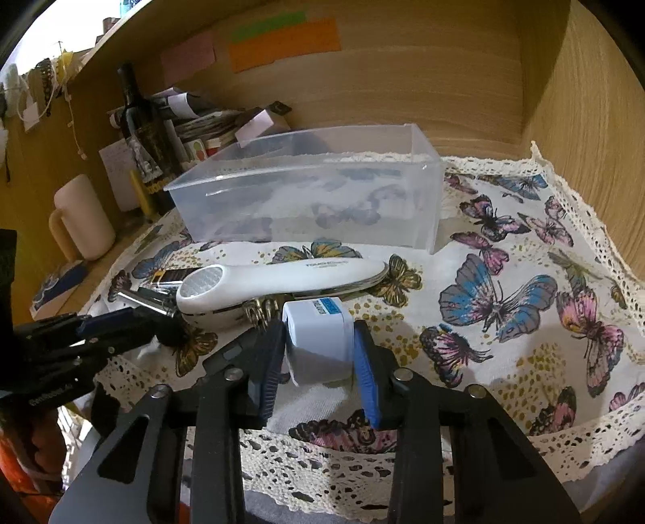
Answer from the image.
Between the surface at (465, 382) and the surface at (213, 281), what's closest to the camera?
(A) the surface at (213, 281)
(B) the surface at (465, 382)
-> B
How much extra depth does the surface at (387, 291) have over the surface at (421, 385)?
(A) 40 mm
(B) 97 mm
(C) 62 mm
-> B
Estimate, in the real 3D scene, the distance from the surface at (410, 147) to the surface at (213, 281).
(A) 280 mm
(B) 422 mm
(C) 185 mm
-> A
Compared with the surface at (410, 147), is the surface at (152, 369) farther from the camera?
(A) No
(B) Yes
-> A
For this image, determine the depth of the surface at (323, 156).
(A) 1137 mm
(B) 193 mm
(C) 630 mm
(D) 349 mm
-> D
